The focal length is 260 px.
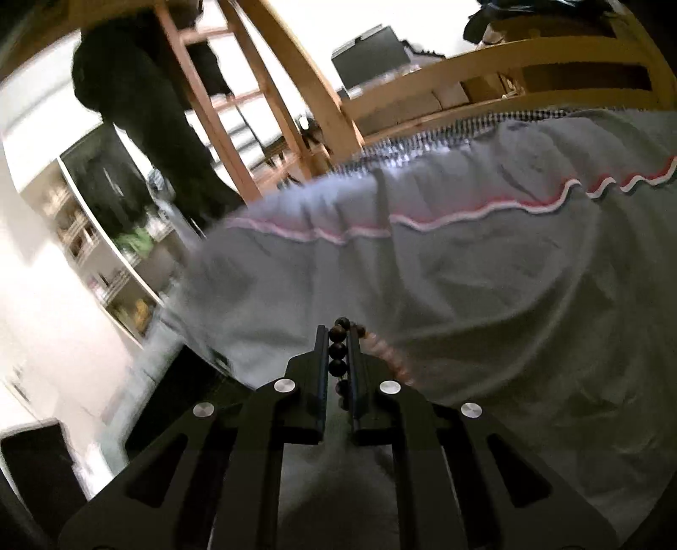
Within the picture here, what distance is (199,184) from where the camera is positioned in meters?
1.23

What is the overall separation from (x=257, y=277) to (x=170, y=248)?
2.42 metres

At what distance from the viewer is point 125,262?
1494 millimetres

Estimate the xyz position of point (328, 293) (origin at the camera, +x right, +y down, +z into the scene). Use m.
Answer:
(-0.011, 0.021, 0.278)

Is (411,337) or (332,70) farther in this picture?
(332,70)

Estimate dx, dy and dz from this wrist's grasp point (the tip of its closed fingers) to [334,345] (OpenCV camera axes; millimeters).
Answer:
(-3, -3, -11)

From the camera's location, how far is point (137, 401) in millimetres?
269

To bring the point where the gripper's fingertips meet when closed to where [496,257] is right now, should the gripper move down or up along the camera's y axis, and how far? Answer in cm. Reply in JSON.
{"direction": "up", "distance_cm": 5.0}

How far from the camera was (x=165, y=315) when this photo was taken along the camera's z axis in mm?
324

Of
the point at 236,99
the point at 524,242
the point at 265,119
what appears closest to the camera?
the point at 524,242

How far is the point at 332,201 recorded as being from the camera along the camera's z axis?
43.2cm

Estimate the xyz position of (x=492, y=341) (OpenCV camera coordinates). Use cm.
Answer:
(10.2, 4.5, 14.8)

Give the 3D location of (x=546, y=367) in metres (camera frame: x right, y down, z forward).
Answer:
(0.126, 0.057, 0.115)

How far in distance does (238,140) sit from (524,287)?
108.52 inches

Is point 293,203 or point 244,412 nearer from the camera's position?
point 244,412

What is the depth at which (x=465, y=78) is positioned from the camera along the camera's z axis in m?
0.46

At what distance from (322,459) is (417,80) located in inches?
30.03

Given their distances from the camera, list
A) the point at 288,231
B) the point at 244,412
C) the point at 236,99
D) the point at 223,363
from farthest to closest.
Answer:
the point at 236,99
the point at 288,231
the point at 223,363
the point at 244,412

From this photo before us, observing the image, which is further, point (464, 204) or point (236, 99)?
point (236, 99)

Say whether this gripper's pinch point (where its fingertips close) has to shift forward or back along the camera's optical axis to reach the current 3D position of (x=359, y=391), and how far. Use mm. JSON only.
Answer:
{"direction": "back", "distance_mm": 51}

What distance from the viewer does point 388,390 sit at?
0.252ft

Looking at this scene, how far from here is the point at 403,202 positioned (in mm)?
312

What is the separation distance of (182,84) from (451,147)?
651 millimetres

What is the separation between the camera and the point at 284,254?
363 mm

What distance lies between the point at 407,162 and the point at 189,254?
1.348ft

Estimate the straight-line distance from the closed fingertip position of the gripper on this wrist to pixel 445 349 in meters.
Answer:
0.08

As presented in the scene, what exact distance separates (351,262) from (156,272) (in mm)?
2465
